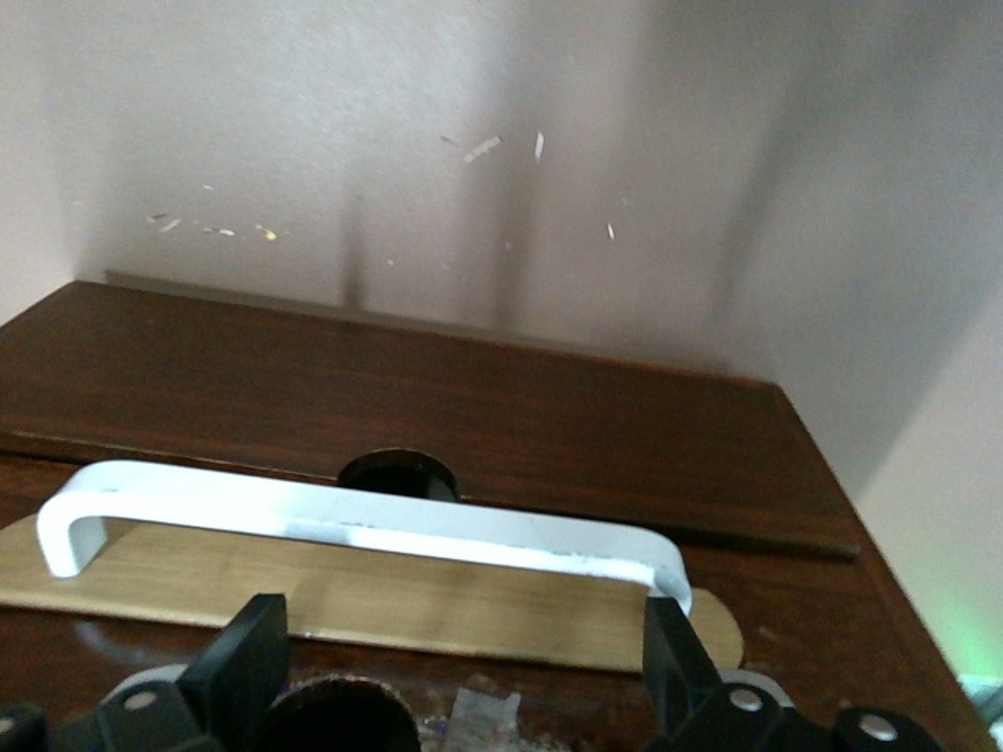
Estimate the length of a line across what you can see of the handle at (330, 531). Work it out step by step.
Real span ≈ 16.1 cm
Endpoints: (38, 516), (678, 551)
Apparent span = √((678 - 38)² + (551 - 516)²) = 641 px
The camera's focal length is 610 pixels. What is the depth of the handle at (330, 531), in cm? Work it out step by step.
Depth = focal length · real span / apparent span = 610 · 16.1 / 641 = 15.3 cm
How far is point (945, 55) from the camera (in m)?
0.223
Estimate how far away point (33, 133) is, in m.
0.246
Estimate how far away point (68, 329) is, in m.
0.244
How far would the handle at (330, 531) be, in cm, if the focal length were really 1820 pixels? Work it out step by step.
Depth = focal length · real span / apparent span = 1820 · 16.1 / 641 = 45.7 cm
